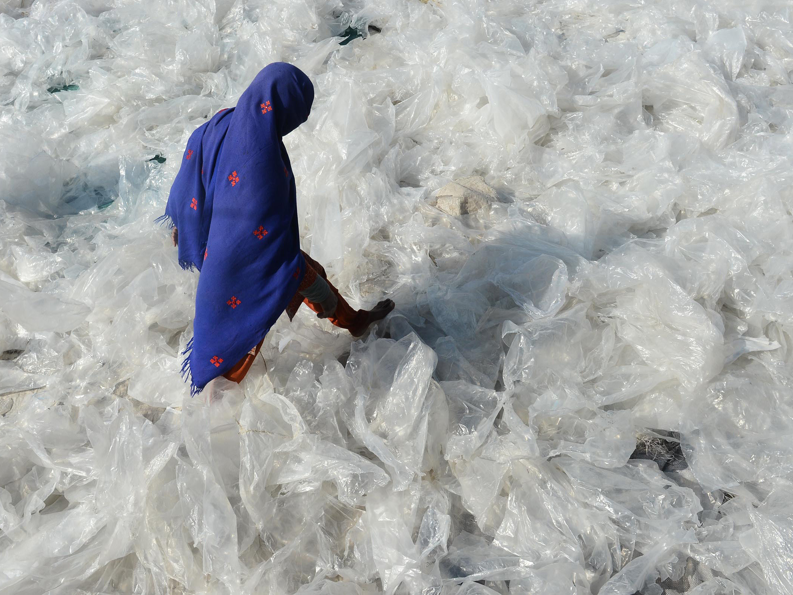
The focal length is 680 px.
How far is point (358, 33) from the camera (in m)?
3.609
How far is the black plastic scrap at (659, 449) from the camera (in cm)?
197.2
